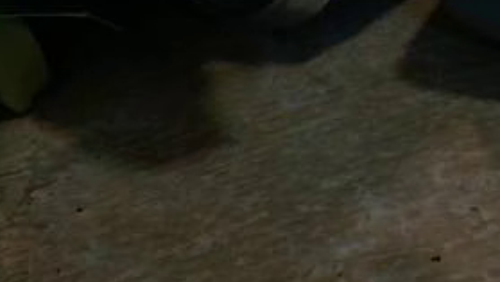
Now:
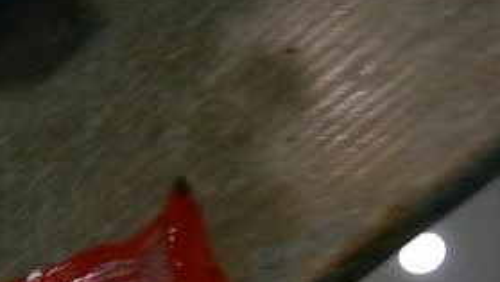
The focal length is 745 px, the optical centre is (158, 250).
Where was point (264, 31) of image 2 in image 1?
[407, 227]
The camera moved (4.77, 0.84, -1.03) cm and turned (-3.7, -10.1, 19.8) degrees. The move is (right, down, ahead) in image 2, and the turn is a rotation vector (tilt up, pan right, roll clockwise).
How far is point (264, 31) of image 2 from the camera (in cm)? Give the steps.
Same point in image 1: (407, 227)
Lens distortion: small
With the camera's turn undone = (407, 227) rotated by (3.7, 10.1, -19.8) degrees = (530, 62)
Parallax in x = 530 - 264 = 266 px
Pixels from centre = 530 - 158 = 372 px
Depth = (focal length * move right - pixels from centre * move ahead) / parallax = (745 * 4.77 - 372 * (-1.03)) / 266 = (3553.65 - (-383.16)) / 266 = 3936.81 / 266 = 14.8 cm
